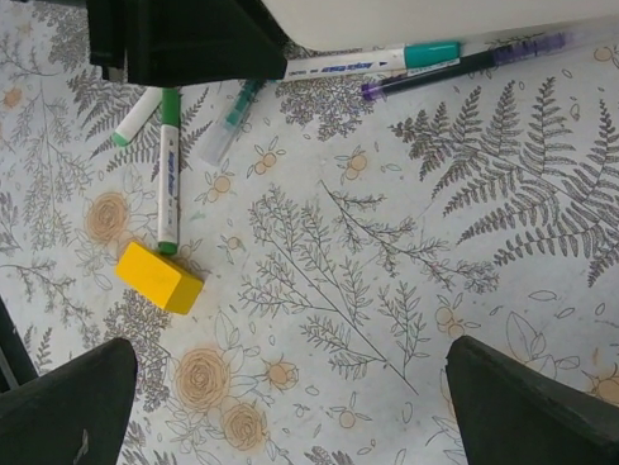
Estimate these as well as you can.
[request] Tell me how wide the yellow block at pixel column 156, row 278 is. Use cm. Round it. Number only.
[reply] 3
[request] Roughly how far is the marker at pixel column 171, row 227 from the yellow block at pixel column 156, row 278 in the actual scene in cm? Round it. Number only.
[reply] 4
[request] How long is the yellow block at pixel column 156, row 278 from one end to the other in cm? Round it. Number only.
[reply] 5
